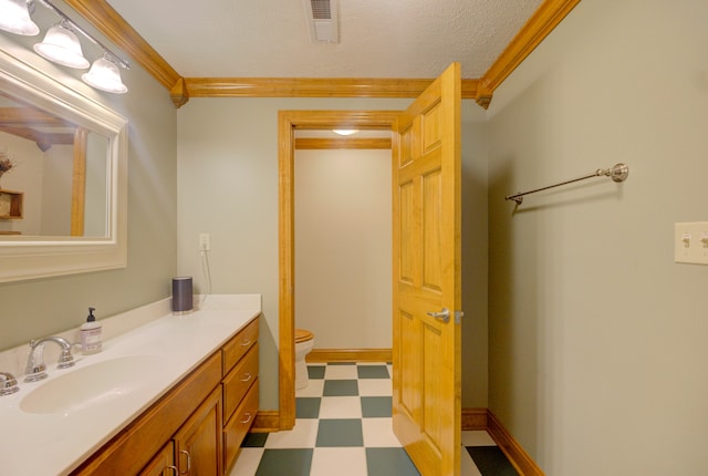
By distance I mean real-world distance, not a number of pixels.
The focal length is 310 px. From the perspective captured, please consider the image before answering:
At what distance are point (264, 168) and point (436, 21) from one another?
132 cm

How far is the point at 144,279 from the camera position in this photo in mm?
1740

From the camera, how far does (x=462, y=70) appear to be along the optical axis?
2010 mm

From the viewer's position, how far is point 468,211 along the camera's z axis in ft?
7.04

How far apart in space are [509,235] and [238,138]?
1871 millimetres

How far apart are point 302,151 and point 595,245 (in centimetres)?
267

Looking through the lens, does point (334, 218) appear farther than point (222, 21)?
Yes

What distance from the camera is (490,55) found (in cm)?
183

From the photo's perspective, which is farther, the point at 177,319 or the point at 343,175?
the point at 343,175

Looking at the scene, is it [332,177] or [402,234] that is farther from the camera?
[332,177]

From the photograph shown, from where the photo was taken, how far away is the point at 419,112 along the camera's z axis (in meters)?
1.69

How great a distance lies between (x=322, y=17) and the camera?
4.83ft

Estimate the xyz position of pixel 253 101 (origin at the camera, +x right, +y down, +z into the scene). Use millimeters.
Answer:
(-685, -934, 2109)

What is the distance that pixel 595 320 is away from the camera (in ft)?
3.87

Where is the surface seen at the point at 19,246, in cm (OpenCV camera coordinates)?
(-113, 3, 104)

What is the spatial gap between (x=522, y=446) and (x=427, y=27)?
2.26 meters

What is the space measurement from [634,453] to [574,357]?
35 cm

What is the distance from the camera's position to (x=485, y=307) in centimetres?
213

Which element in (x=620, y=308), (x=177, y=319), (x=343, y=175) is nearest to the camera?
(x=620, y=308)

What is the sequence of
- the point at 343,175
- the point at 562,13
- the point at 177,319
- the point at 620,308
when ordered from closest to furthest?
the point at 620,308 → the point at 562,13 → the point at 177,319 → the point at 343,175

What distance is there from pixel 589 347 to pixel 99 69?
7.63ft

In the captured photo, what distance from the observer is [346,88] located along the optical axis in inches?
82.0

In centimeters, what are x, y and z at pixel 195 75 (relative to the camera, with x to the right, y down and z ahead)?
(-105, -107, 204)
